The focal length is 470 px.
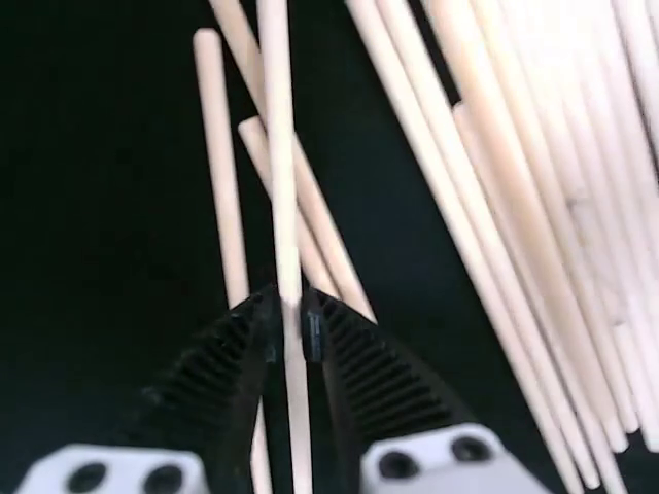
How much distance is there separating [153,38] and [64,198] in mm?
48

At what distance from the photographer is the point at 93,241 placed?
0.418 feet

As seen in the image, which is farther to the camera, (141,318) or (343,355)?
(141,318)

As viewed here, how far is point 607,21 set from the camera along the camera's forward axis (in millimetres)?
110

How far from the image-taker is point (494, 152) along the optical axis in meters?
0.122

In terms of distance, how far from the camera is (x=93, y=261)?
0.130m

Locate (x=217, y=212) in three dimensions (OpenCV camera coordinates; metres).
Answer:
(-0.028, -0.007, 0.125)

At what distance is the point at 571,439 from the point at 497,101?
0.409ft

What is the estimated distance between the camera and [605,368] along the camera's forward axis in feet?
0.503

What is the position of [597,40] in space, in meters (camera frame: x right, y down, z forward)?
(0.065, -0.048, 0.112)

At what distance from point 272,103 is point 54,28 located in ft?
0.172

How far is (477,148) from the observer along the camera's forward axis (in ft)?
0.399

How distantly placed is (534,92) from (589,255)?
51mm

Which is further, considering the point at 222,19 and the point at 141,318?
the point at 141,318

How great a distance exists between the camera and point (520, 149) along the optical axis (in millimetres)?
122

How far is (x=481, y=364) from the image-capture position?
150 millimetres

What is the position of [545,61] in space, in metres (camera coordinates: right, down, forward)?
(0.053, -0.043, 0.113)

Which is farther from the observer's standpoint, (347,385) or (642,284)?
(642,284)

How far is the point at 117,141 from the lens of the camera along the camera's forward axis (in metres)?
0.117

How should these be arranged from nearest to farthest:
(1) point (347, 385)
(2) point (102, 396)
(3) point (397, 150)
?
(1) point (347, 385) < (3) point (397, 150) < (2) point (102, 396)

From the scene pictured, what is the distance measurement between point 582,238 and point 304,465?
0.113 m

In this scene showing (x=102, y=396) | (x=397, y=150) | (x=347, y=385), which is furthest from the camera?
(x=102, y=396)
